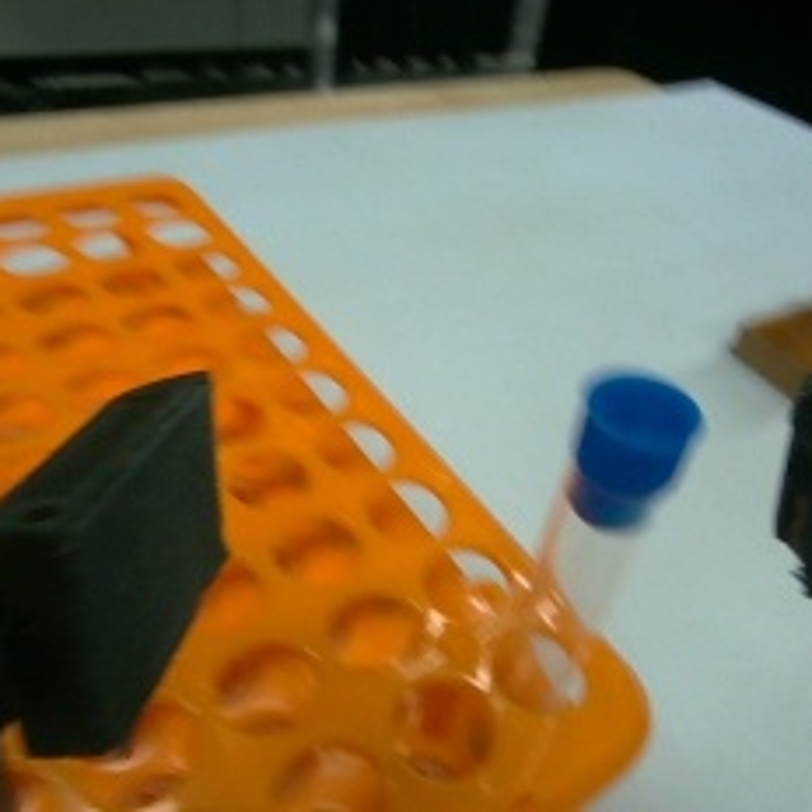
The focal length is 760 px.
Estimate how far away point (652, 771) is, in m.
0.182
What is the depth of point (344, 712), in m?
0.133
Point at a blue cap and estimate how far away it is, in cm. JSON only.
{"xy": [645, 418], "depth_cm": 10.5}
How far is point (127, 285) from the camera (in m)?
0.227
